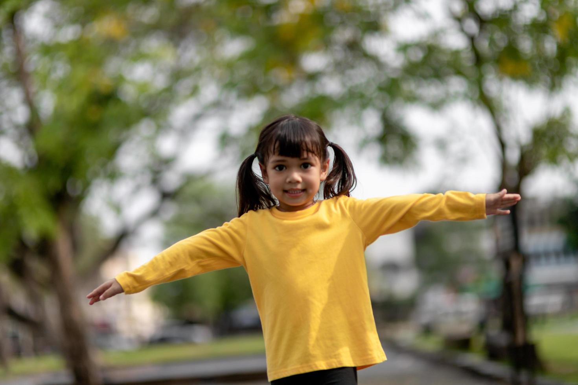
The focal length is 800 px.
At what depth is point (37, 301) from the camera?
2141 cm

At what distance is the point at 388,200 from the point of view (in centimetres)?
317

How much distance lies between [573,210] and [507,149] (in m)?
3.82

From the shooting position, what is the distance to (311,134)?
3.14 meters

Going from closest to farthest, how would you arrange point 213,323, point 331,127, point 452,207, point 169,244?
point 452,207 → point 331,127 → point 169,244 → point 213,323

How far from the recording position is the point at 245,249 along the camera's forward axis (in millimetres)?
3229

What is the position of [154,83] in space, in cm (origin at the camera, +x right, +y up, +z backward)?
(-249, 203, -1474)

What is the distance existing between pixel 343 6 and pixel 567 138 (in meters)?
3.62

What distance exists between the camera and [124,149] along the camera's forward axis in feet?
47.5

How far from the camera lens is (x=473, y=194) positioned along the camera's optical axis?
10.1 feet

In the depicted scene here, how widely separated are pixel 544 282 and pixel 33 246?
184 ft

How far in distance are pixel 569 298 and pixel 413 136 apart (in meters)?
23.3

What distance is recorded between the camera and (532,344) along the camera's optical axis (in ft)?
35.9

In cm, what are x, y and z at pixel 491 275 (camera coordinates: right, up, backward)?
(1199, -494, -4709)

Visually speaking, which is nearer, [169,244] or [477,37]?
[477,37]

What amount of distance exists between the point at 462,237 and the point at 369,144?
48263 mm

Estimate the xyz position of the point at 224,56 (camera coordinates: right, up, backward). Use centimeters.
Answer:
(-127, 267, -1558)

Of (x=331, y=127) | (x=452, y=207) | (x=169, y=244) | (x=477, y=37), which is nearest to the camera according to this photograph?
(x=452, y=207)

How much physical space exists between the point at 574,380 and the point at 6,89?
431 inches

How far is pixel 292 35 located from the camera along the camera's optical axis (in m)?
11.7

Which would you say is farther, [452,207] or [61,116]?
[61,116]

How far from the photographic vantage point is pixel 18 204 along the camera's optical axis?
1283 centimetres
